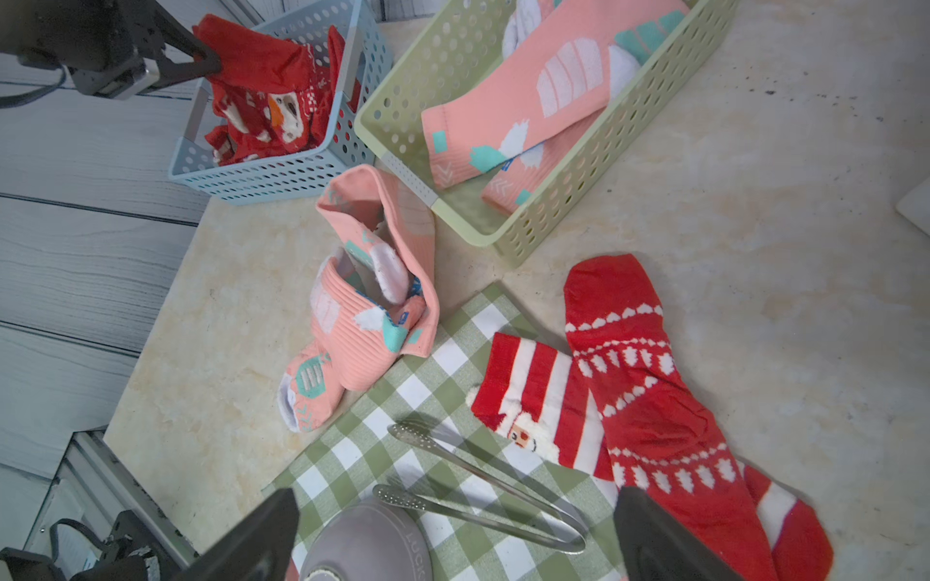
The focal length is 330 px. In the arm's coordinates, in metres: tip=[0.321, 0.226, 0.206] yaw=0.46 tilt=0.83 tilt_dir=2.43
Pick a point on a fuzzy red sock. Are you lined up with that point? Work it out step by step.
Fuzzy red sock: at (670, 454)
Going straight down, the gripper lands at: (547, 445)
Offset right in the image ≈ 0.079 m
Offset up in the image ≈ -0.002 m
Image right, in the arm's axes = (cos(yaw), sin(yaw)) = (cos(0.46), sin(0.46)) = (0.896, 0.444)
Image up, in the arm's axes = (-sin(yaw), cos(yaw)) = (-0.444, 0.896)
Move = offset right × image right + offset up × image up = 0.079 × (0.896, 0.444) + (-0.002) × (-0.444, 0.896) = (0.072, 0.033) m
Goal = tip + move = (0.321, 0.226) + (0.072, 0.033) = (0.393, 0.259) m
Distance to move = √(0.072² + 0.033²) = 0.079 m
Lined up (within 0.02 m)? 0.079 ≥ 0.02, so no
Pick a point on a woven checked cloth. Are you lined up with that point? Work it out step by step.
Woven checked cloth: at (356, 458)
Going straight down, the gripper lands at: (547, 445)
Offset right in the image ≈ -0.188 m
Offset up in the image ≈ -0.021 m
Image right, in the arm's axes = (cos(yaw), sin(yaw)) = (cos(0.46), sin(0.46)) = (0.896, 0.444)
Image up, in the arm's axes = (-sin(yaw), cos(yaw)) = (-0.444, 0.896)
Move = offset right × image right + offset up × image up = -0.188 × (0.896, 0.444) + (-0.021) × (-0.444, 0.896) = (-0.159, -0.102) m
Goal = tip + move = (0.321, 0.226) + (-0.159, -0.102) = (0.162, 0.124) m
Distance to move = √((-0.159)² + (-0.102)²) = 0.189 m
Lined up (within 0.02 m)? 0.189 ≥ 0.02, so no
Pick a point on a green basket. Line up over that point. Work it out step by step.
Green basket: at (453, 55)
Going straight down, the gripper lands at: (547, 445)
Offset right in the image ≈ -0.067 m
Offset up in the image ≈ 0.351 m
Image right, in the arm's axes = (cos(yaw), sin(yaw)) = (cos(0.46), sin(0.46)) = (0.896, 0.444)
Image up, in the arm's axes = (-sin(yaw), cos(yaw)) = (-0.444, 0.896)
Move = offset right × image right + offset up × image up = -0.067 × (0.896, 0.444) + 0.351 × (-0.444, 0.896) = (-0.216, 0.285) m
Goal = tip + move = (0.321, 0.226) + (-0.216, 0.285) = (0.105, 0.511) m
Distance to move = √((-0.216)² + 0.285²) = 0.358 m
Lined up to begin with (within 0.02 m)? 0.358 ≥ 0.02, so no
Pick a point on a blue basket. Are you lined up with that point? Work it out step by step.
Blue basket: at (298, 174)
Going straight down, the gripper lands at: (547, 445)
Offset right in the image ≈ -0.268 m
Offset up in the image ≈ 0.274 m
Image right, in the arm's axes = (cos(yaw), sin(yaw)) = (cos(0.46), sin(0.46)) = (0.896, 0.444)
Image up, in the arm's axes = (-sin(yaw), cos(yaw)) = (-0.444, 0.896)
Move = offset right × image right + offset up × image up = -0.268 × (0.896, 0.444) + 0.274 × (-0.444, 0.896) = (-0.362, 0.127) m
Goal = tip + move = (0.321, 0.226) + (-0.362, 0.127) = (-0.041, 0.353) m
Distance to move = √((-0.362)² + 0.127²) = 0.384 m
Lined up (within 0.02 m)? 0.384 ≥ 0.02, so no
